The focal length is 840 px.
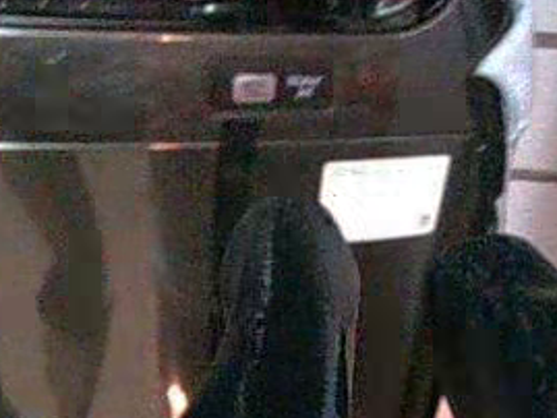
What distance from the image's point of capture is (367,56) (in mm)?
376

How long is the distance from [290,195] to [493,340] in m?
0.33

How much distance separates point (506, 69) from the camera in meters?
0.39

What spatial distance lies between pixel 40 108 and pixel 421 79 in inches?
6.71

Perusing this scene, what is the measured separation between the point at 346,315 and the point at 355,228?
0.34 meters

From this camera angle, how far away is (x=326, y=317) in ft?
0.25

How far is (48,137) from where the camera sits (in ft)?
1.23

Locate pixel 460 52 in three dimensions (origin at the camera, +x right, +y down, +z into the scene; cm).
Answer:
(8.6, -7.3, 38.8)

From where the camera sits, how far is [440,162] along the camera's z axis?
15.99 inches

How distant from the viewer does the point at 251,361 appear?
0.07 metres

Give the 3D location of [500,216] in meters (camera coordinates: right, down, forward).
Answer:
(0.118, 0.004, 0.439)

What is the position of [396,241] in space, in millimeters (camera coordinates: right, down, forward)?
(61, 16, 428)

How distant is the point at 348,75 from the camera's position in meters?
0.38

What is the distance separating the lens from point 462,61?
0.39 meters

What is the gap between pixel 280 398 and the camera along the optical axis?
0.07 metres
